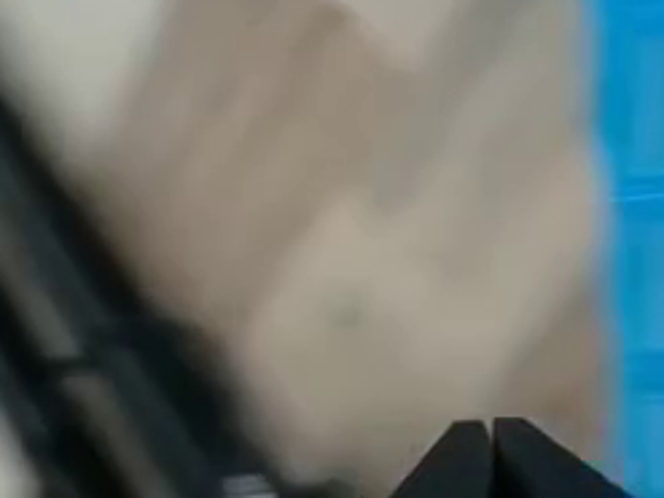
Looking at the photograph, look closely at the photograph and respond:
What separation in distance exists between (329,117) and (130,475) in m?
0.137

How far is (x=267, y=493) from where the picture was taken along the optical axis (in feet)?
0.780

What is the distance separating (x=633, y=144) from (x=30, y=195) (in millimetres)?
237

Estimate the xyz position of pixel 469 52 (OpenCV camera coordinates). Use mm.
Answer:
(31, -43, 194)

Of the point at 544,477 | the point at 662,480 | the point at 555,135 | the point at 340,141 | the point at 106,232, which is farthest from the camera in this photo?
the point at 106,232

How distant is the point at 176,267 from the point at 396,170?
97 millimetres

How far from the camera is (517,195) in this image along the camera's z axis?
0.618 feet

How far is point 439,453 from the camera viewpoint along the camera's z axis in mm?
92

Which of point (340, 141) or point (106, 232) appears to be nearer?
point (340, 141)

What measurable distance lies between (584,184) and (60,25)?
21.0 centimetres

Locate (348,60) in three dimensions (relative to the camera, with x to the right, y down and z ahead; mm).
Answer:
(5, -46, 221)

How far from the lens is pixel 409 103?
207mm

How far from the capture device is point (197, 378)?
0.873ft

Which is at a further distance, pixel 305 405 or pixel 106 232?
pixel 106 232

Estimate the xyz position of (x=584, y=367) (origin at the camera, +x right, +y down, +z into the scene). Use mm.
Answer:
(54, 25, 180)

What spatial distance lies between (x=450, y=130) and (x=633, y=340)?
0.079 m

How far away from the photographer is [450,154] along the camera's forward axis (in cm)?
20.0

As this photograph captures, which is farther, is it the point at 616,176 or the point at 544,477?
the point at 616,176

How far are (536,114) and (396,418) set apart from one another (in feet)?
0.276

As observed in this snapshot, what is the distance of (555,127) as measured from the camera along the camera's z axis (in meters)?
0.180

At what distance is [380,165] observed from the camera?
0.216 m

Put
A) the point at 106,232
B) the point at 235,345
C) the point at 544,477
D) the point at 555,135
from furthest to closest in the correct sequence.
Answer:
the point at 106,232
the point at 235,345
the point at 555,135
the point at 544,477

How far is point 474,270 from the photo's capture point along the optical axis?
0.198 m
